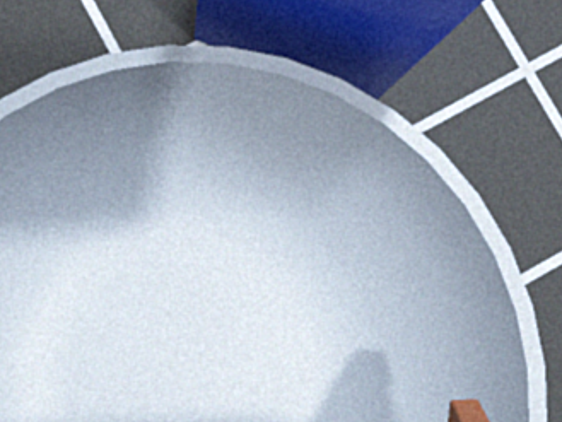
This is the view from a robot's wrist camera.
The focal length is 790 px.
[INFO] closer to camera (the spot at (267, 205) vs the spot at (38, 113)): the spot at (38, 113)
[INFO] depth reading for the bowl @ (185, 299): 16.3 cm
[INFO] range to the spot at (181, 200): 16.3 cm
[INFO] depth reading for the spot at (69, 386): 15.8 cm
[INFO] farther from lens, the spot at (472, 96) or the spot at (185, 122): the spot at (472, 96)
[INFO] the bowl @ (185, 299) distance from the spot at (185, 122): 3.7 cm
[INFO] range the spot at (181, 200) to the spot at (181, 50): 3.5 cm
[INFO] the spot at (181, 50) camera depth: 14.0 cm
